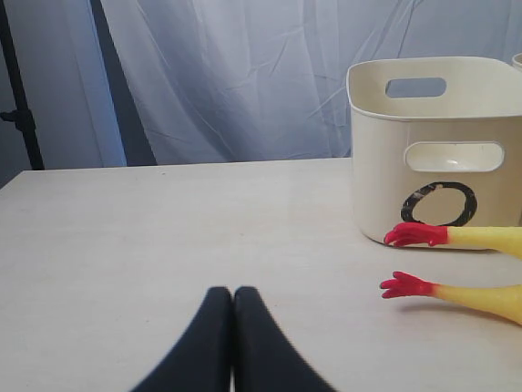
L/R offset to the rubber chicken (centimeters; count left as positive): -20.9
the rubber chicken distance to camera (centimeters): 35.0
